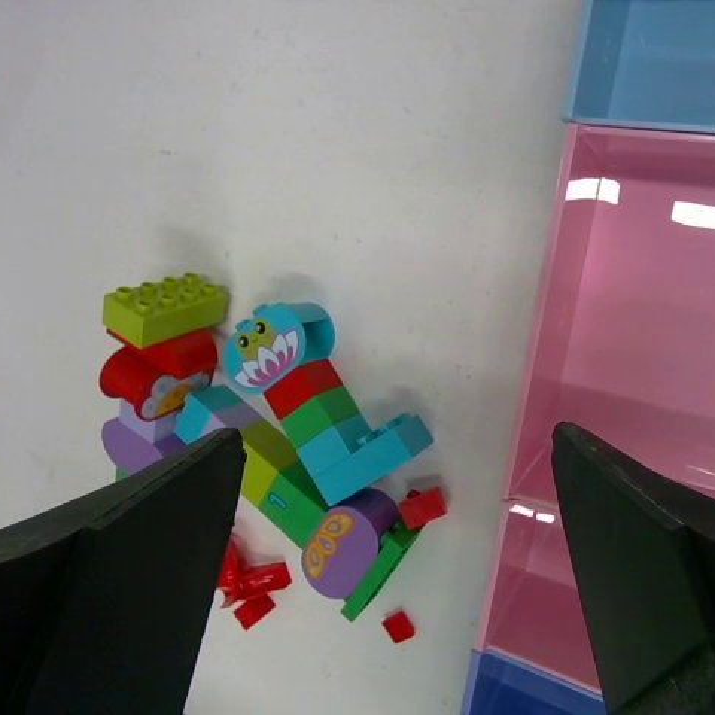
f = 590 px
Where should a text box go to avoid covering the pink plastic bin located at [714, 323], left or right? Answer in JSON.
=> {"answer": "left"}
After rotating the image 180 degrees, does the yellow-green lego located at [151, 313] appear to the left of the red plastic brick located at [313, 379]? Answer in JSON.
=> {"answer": "no"}
